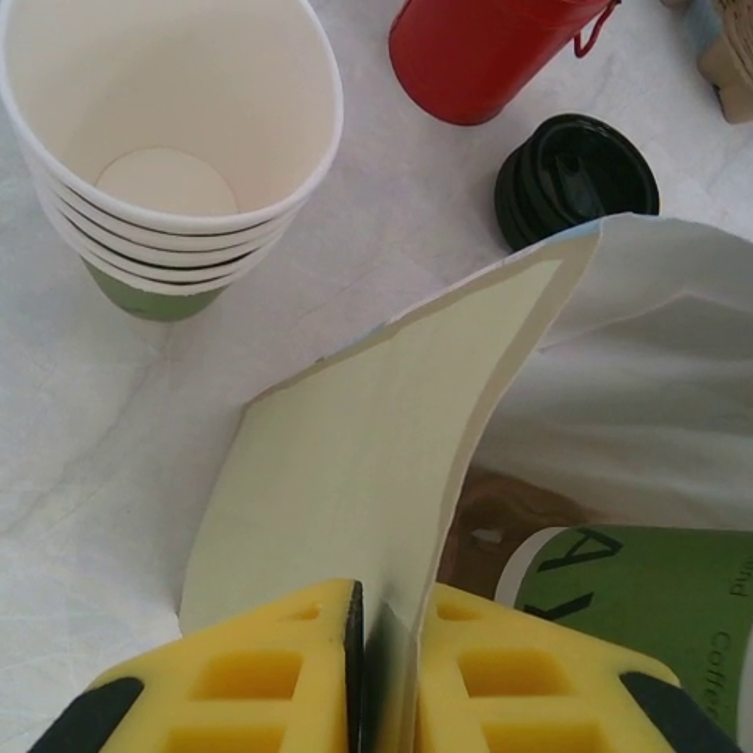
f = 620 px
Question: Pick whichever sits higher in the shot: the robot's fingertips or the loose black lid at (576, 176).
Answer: The loose black lid at (576, 176).

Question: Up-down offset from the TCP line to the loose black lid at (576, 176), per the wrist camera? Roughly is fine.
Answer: 2 centimeters up.

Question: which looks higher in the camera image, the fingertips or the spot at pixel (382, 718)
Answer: The fingertips.

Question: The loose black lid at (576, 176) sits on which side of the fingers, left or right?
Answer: Right.

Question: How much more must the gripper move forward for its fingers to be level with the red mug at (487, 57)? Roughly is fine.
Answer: 32 centimeters.

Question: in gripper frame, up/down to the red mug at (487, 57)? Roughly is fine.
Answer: 8 centimeters up.

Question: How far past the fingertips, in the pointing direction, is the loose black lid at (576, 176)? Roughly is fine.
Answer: 32 centimeters.

